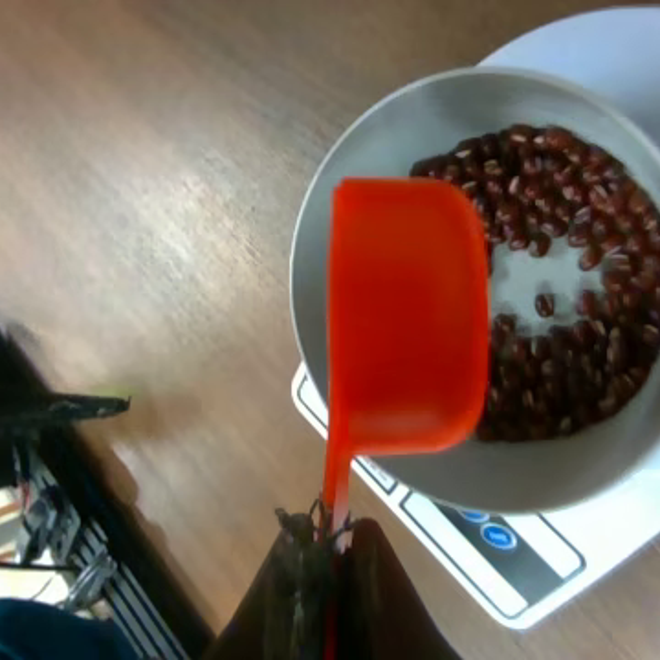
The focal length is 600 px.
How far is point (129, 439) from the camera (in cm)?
42.9
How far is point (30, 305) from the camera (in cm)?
48.1
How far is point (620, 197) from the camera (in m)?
0.164
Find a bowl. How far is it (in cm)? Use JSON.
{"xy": [505, 477], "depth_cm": 17.5}
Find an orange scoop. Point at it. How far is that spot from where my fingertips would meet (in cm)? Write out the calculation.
Where the fingertips would meet: pixel (342, 547), depth: about 9.5 cm
Orange scoop: pixel (407, 272), depth: about 9.4 cm
Forward = object depth - fingertip depth = 9.4 - 9.5 = -0.1 cm
Right of the fingertips: about 1.0 cm
Down from the fingertips: about -4.4 cm
Total distance = sqrt(forward^2 + right^2 + down^2) = sqrt((-0.1)^2 + 1.0^2 + (-4.4)^2) = 4.5 cm
